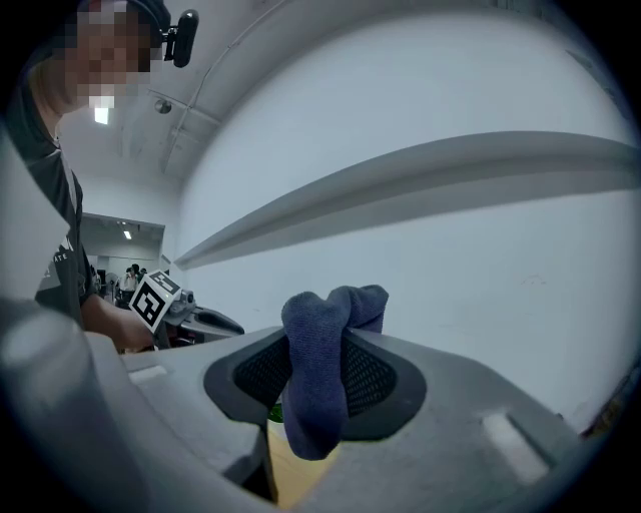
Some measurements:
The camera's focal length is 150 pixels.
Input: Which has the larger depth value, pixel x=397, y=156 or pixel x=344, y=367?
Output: pixel x=397, y=156
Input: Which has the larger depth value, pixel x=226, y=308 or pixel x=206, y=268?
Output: pixel x=206, y=268
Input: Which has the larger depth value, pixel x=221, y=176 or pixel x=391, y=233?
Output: pixel x=221, y=176
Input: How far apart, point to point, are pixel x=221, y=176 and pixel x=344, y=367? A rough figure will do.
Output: roughly 1289 millimeters
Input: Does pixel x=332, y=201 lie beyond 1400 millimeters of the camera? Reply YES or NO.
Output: NO
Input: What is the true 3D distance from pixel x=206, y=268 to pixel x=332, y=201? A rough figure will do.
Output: roughly 1466 millimeters
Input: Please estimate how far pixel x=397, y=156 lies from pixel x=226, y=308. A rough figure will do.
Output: roughly 1395 millimeters
